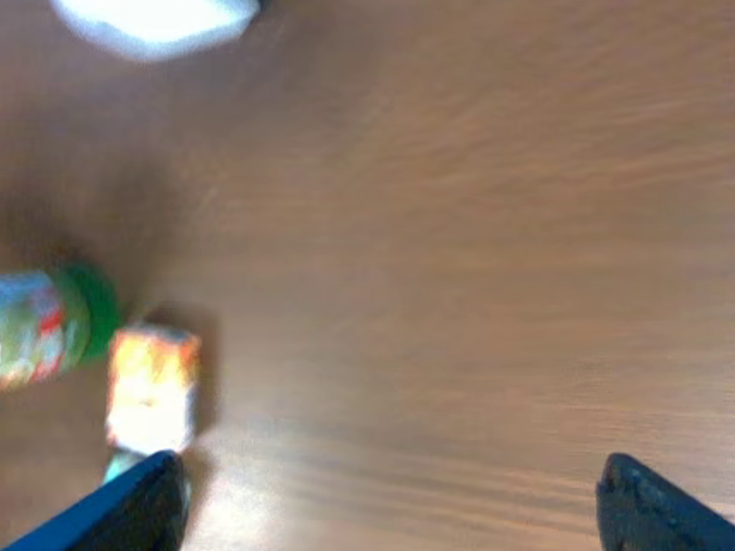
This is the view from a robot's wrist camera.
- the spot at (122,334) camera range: 354 mm
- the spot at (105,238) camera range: 388 mm
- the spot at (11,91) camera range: 413 mm
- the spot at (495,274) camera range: 271 mm
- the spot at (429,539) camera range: 304 mm
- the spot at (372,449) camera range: 313 mm
